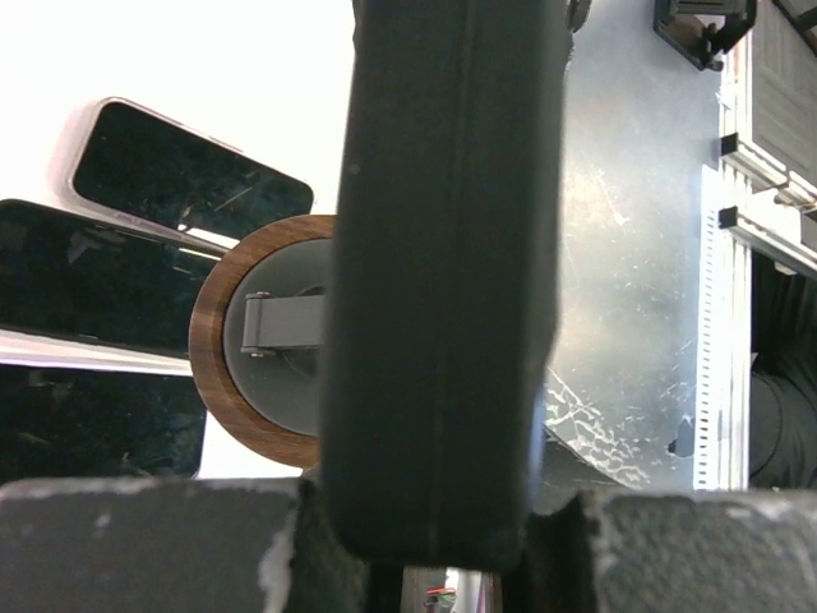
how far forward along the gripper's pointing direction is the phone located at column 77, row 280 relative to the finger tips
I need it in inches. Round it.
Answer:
6 inches or so.
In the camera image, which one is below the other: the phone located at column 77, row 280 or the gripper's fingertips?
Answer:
In the camera image, the gripper's fingertips are below the phone located at column 77, row 280.
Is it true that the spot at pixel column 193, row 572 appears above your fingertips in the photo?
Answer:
No.
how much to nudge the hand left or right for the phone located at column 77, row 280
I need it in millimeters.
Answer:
It comes to 229 millimeters left.
